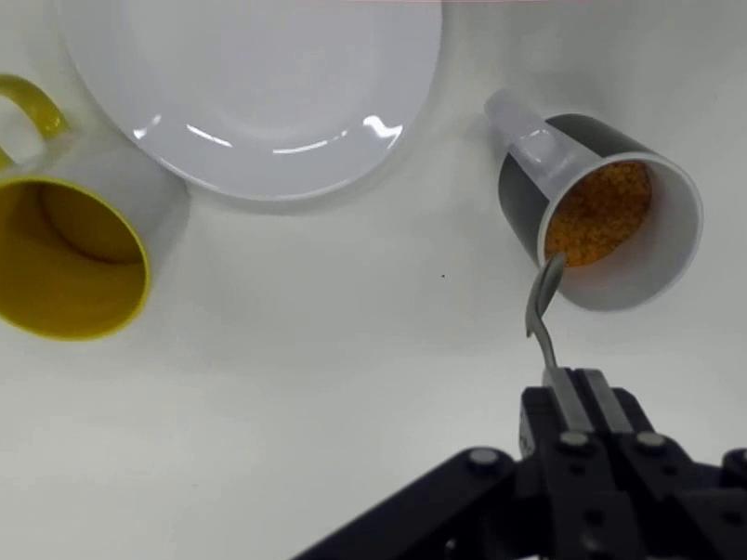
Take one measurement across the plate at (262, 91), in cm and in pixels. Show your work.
Physical span ≈ 17.7 cm
Edges: (96, 100), (425, 100)
Span in the image = 425 - 96 = 329 px
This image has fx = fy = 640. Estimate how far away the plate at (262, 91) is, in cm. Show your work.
Depth = focal length · physical span / span in the image = 640 · 17.7 / 329 = 34.4 cm
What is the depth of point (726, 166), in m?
0.43
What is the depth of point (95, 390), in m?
0.44
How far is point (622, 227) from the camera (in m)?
0.39
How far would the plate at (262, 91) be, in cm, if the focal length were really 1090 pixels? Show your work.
Depth = focal length · physical span / span in the image = 1090 · 17.7 / 329 = 58.6 cm
